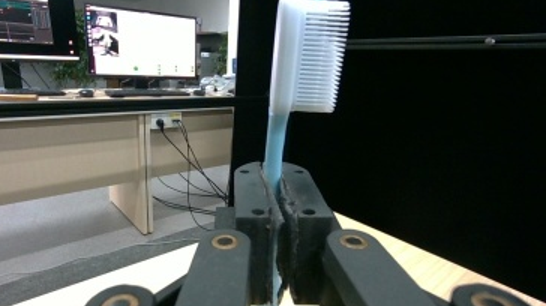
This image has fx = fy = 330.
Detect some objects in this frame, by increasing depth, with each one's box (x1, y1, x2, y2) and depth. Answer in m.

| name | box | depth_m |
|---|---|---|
| black keyboard | [105, 88, 190, 98] | 1.348 |
| white power outlet | [150, 112, 182, 130] | 1.520 |
| computer monitor | [84, 4, 196, 80] | 1.561 |
| green plant | [214, 33, 228, 75] | 3.967 |

